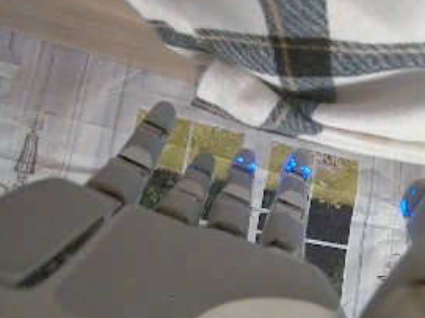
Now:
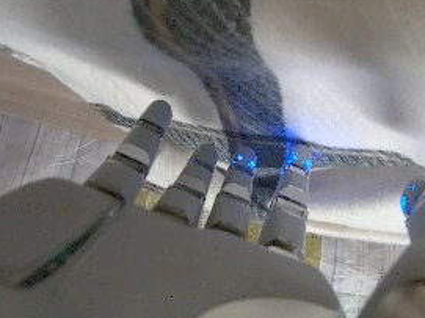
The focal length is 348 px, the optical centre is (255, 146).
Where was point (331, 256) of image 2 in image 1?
[367, 189]
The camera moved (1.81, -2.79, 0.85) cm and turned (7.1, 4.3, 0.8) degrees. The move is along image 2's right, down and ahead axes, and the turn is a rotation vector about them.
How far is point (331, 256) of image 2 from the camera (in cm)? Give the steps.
Same point in image 1: (367, 189)
Lens distortion: small, but non-square pixels can throw off triangulation
Estimated depth ~ 54.7 cm
